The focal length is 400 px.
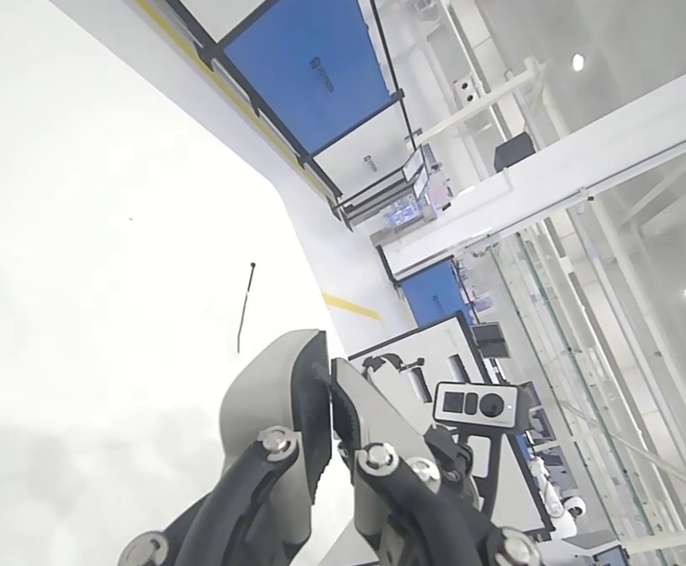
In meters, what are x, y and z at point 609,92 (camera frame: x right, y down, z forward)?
(2.418, -1.688, 3.891)

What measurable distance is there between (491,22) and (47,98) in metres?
5.74

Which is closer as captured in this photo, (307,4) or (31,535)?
(31,535)

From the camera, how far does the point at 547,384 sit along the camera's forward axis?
4.73 metres

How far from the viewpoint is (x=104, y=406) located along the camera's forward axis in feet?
0.75

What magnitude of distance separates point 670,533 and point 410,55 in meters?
6.10

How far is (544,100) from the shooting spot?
188.05 inches

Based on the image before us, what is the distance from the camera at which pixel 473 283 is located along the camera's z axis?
16.323 feet

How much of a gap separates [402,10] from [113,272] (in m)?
5.67

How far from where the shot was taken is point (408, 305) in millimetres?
4378

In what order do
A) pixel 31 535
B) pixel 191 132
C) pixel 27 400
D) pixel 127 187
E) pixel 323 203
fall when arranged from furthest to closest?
pixel 323 203, pixel 191 132, pixel 127 187, pixel 27 400, pixel 31 535

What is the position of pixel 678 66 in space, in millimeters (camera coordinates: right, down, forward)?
(2446, -1555, 3128)

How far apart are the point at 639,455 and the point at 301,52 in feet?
17.52

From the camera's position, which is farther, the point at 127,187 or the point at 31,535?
the point at 127,187

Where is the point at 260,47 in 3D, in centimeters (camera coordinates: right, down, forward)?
(-45.2, -124.2, 230.3)

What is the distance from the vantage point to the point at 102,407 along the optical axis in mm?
225

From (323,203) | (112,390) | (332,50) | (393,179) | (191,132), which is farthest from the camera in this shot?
(393,179)

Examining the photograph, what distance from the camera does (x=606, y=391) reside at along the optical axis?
451.5cm

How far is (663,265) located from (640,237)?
0.40 meters

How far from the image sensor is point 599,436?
4.48 m

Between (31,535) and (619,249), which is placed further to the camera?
(619,249)

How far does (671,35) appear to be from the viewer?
10.187ft

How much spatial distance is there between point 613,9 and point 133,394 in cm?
463.9
